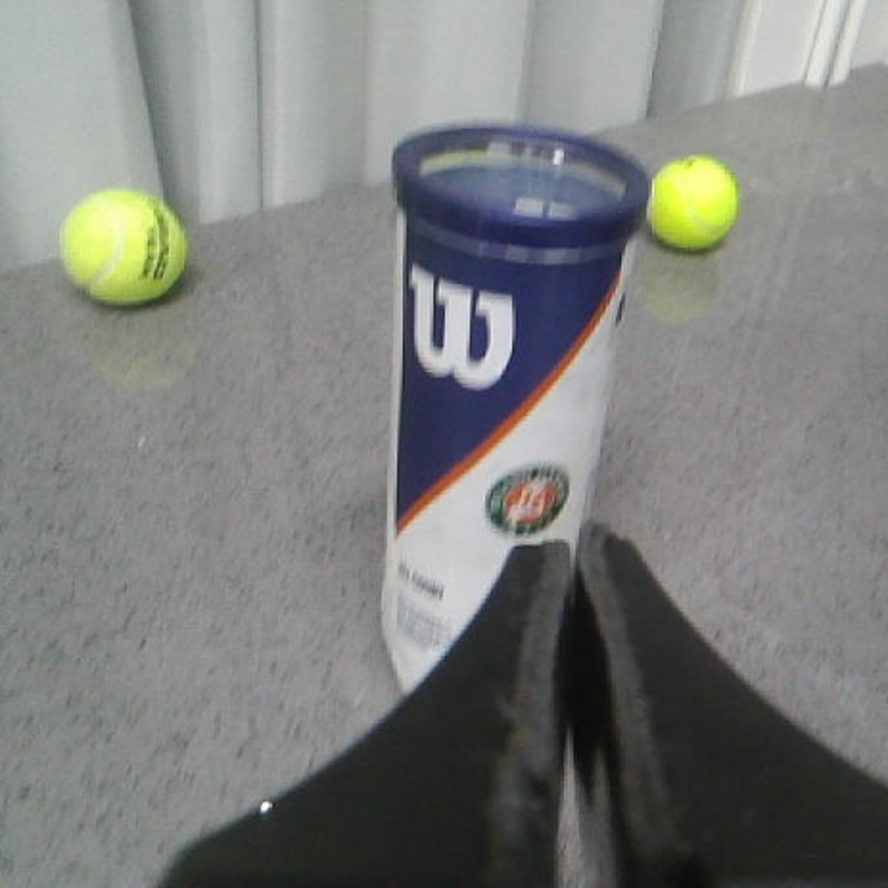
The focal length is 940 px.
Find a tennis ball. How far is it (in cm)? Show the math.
Pixel: (123, 240)
Edges: (124, 190), (124, 303)
Size in pixels = 303 - 190 = 113 px
Real size ≈ 6.3 cm
Depth = focal length × real size / size in pixels = 940 × 6.3 / 113 = 52.4 cm
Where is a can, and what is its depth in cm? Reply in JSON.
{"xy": [520, 217], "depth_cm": 23.6}
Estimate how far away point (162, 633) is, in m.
0.38
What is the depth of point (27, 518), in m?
0.42
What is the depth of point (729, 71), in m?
0.98
